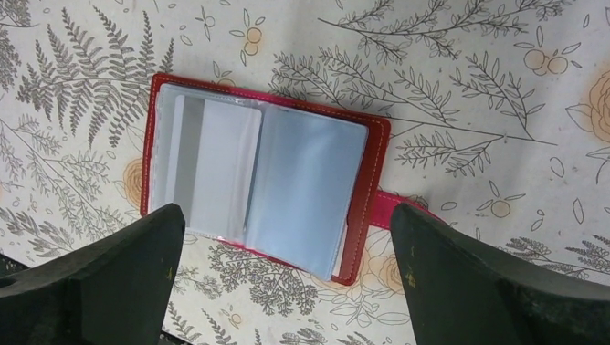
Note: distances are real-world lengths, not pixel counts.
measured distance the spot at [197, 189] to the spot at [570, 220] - 21 centimetres
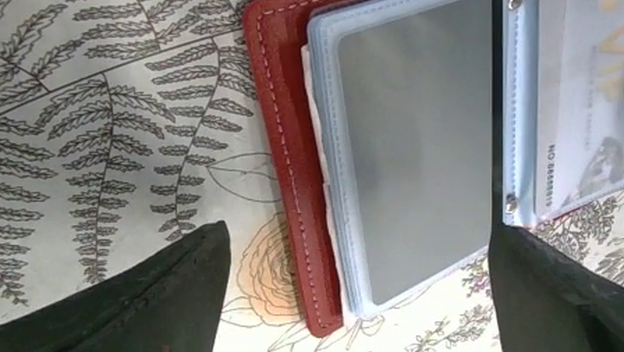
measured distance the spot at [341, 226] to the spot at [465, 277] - 7 centimetres
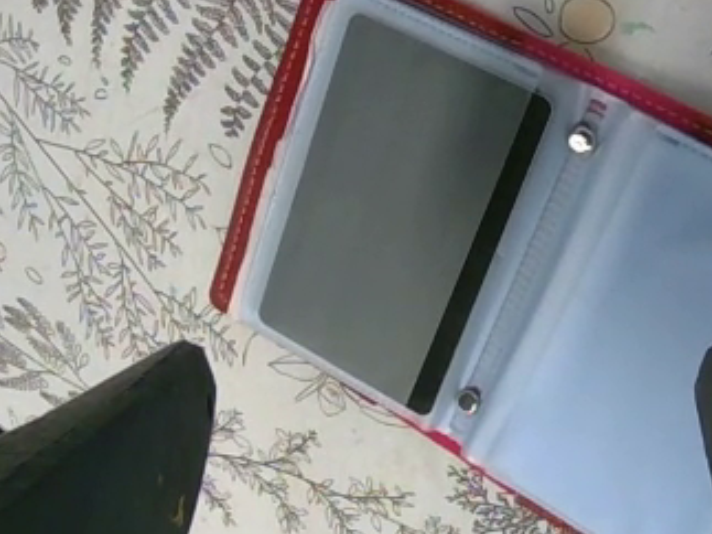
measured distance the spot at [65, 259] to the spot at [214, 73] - 9 centimetres
